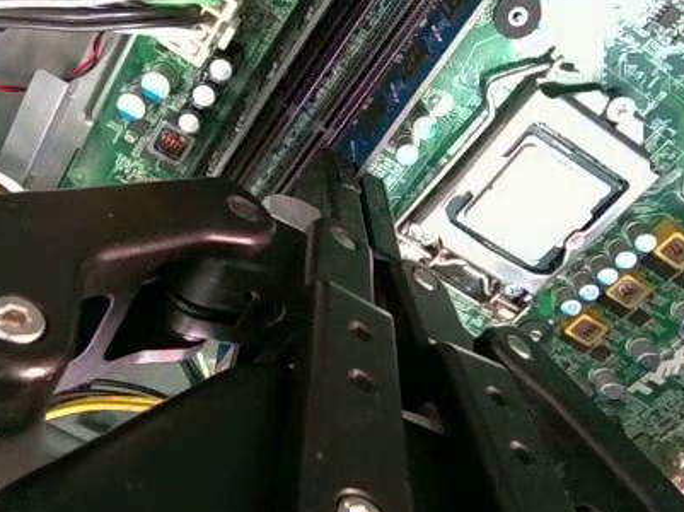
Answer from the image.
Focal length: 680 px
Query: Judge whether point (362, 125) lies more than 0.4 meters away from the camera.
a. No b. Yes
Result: a
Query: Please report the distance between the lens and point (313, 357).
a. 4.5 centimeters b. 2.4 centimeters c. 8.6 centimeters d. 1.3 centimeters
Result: c
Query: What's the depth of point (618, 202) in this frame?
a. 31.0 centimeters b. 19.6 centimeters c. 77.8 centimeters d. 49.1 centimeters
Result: b
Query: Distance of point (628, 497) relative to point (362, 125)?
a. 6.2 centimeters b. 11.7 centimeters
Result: b
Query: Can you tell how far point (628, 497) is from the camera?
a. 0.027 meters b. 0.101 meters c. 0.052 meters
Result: b
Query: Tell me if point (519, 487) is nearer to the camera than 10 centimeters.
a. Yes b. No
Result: a
